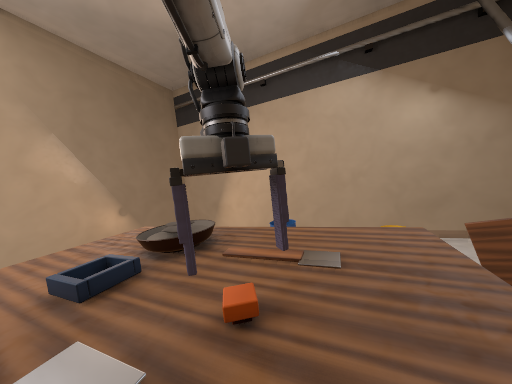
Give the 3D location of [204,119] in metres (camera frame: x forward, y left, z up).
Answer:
(0.248, 0.068, 0.095)

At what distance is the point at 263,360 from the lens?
0.703 feet

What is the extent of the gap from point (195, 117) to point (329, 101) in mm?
2476

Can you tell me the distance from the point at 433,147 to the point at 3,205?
15.622 feet

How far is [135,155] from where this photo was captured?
307.8 cm

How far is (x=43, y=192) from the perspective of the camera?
2.091m

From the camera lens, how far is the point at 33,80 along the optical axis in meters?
2.082

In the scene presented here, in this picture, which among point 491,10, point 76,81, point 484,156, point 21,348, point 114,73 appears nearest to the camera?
point 21,348

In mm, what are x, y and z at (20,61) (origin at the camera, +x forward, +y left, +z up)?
(2004, 2504, 1387)

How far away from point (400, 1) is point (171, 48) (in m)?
3.046

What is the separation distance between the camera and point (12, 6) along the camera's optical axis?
1.904 metres

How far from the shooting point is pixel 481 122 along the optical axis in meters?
2.171

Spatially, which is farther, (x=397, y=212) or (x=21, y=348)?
(x=397, y=212)

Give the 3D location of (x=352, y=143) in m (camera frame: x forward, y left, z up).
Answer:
(2.707, -1.386, 0.697)

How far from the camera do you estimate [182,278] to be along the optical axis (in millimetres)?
427

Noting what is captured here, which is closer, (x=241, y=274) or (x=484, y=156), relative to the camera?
(x=241, y=274)

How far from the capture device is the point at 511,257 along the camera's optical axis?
3.498 ft

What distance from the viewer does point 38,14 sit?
2.014 meters

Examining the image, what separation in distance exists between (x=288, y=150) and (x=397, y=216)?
1806 mm

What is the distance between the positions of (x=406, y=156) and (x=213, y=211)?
3.246 metres

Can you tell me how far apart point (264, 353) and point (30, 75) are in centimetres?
341.8

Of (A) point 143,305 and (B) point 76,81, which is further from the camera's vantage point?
(B) point 76,81

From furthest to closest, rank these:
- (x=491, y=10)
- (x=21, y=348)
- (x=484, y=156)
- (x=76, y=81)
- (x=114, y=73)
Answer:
(x=114, y=73)
(x=76, y=81)
(x=484, y=156)
(x=491, y=10)
(x=21, y=348)
